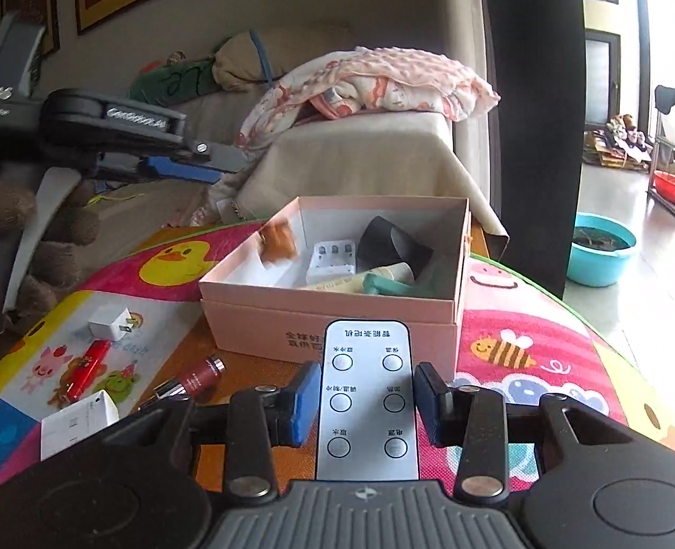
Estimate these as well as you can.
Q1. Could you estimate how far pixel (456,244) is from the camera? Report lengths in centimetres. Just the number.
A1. 40.2

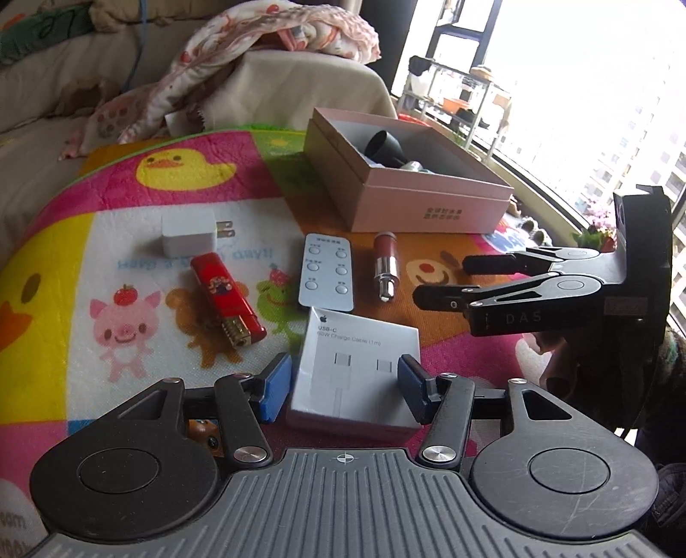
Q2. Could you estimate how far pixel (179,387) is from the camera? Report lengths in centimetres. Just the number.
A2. 8.2

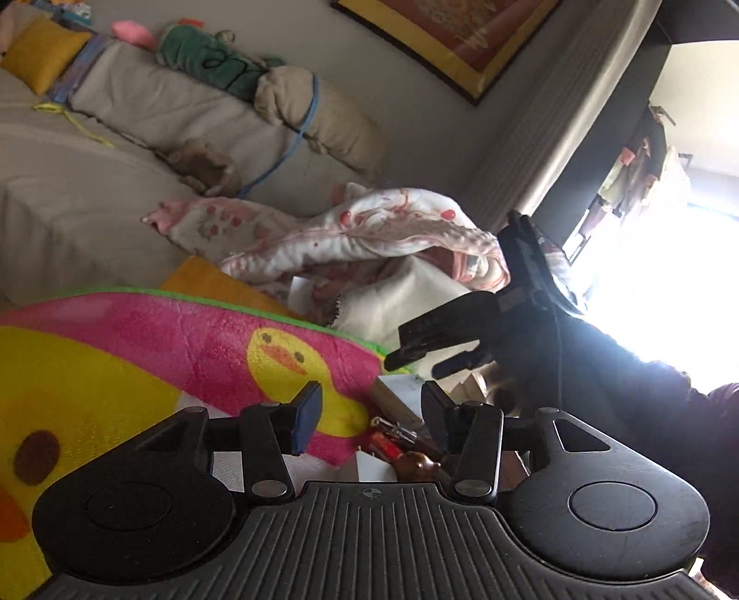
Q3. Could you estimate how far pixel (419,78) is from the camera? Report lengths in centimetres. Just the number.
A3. 104.3

